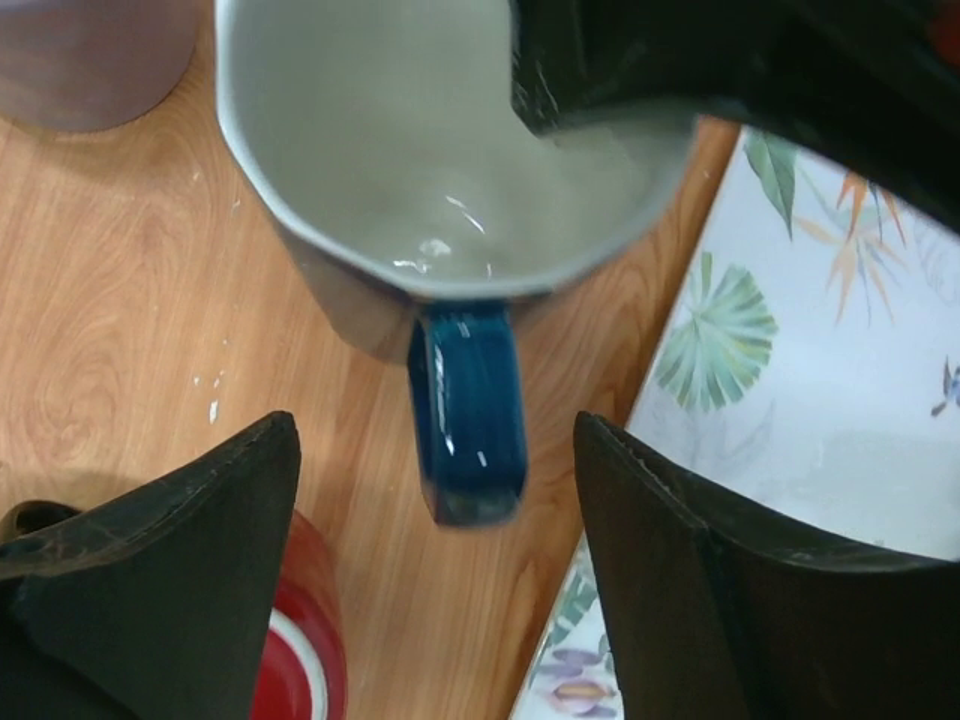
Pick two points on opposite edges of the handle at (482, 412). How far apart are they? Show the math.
Real span ≈ 1.9 cm
Edges: (414, 420), (522, 408)
Span in pixels = sqrt((522 - 414)^2 + (420 - 408)^2) = 109 px
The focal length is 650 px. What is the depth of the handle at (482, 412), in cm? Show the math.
Distance from the camera = focal length * real span / span in pixels = 650 * 1.9 / 109 = 11.3 cm
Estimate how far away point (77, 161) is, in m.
0.236
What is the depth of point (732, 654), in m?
0.069
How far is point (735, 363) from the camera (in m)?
0.299
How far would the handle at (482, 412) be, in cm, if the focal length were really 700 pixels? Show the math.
Distance from the camera = focal length * real span / span in pixels = 700 * 1.9 / 109 = 12.2 cm
